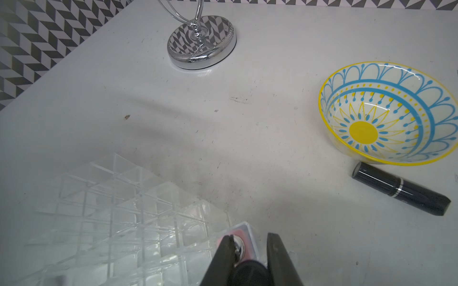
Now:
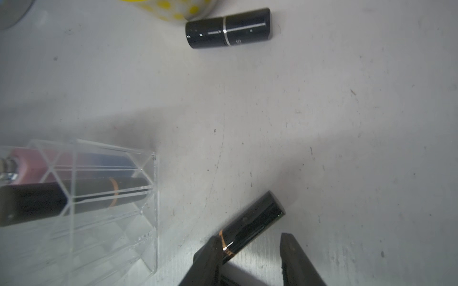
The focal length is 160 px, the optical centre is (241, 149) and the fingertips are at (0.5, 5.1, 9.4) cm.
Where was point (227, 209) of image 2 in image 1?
out of view
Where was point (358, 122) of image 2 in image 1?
out of view
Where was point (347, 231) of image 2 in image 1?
out of view
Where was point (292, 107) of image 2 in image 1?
out of view
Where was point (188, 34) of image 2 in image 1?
[361, 170]
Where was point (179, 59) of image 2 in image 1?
[329, 174]
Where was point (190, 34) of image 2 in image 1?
[362, 173]
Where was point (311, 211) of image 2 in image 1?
out of view
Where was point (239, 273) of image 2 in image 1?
out of view
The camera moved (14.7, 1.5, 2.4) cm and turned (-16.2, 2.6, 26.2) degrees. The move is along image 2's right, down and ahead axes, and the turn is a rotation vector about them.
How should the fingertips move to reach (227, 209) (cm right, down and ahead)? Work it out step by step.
Same point in image 1: out of view, so can't triangulate
Estimated depth ≈ 13.3 cm
Right of the camera ≈ -1.2 cm
Down from the camera ≈ 4.7 cm
Offset = (right, down, depth) - fingertips = (-1.2, 4.7, 13.3) - (0.5, 5.1, 9.4) = (-1.7, -0.4, 3.9) cm
Would closing now pinch that exact spot? no
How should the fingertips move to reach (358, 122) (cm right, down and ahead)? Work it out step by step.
Same point in image 1: out of view, so can't triangulate
Estimated depth ≈ 11.8 cm
Right of the camera = (x - centre x) × depth / focal length = (358 - 241) × 11.8 / 160 = 8.6 cm
Down from the camera = (y - centre y) × depth / focal length = (122 - 149) × 11.8 / 160 = -2.0 cm
Offset = (right, down, depth) - fingertips = (8.6, -2.0, 11.8) - (0.5, 5.1, 9.4) = (8.1, -7.1, 2.4) cm
Would closing now pinch that exact spot? no
